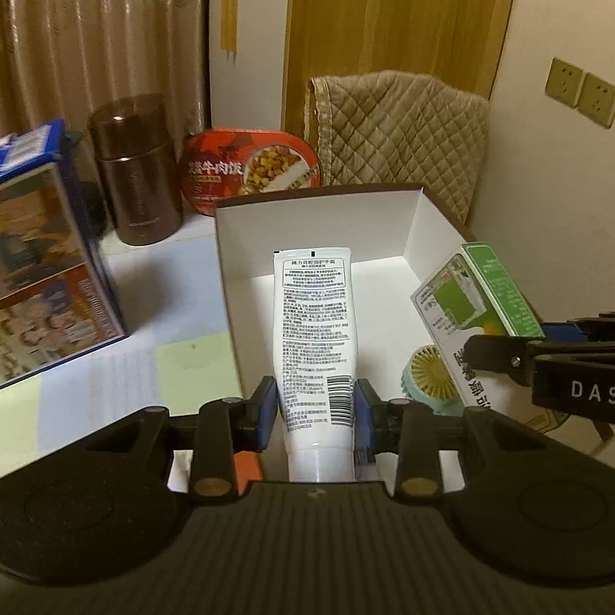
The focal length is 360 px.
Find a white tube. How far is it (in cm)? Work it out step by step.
Location: (314, 316)
Edges: (274, 366), (355, 364)
Size in pixels = sqrt((355 - 274)**2 + (366 - 364)**2) = 81 px
True size ~ 3.6 cm
Distance = focal length * true size / size in pixels = 360 * 3.6 / 81 = 16.0 cm
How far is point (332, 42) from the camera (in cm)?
46.5
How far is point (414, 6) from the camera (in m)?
0.449
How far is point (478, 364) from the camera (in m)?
0.164
